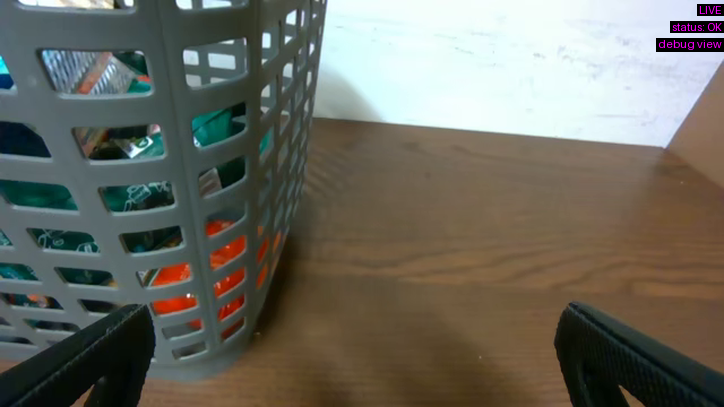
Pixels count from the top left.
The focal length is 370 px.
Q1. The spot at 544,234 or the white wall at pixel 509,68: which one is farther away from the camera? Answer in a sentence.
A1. Of the spot at 544,234 and the white wall at pixel 509,68, the one sitting further away is the white wall at pixel 509,68.

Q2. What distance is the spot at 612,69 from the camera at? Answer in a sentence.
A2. The camera is separated from the spot at 612,69 by 565mm.

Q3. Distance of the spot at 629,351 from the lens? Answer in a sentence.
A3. The spot at 629,351 appears at a camera distance of 69mm.

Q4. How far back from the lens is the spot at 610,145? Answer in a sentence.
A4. Looking through the camera, the spot at 610,145 is about 626mm away.

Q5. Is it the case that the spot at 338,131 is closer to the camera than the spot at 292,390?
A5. Nope.

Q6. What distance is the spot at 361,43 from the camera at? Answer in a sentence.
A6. The picture puts the spot at 361,43 at a depth of 550mm.

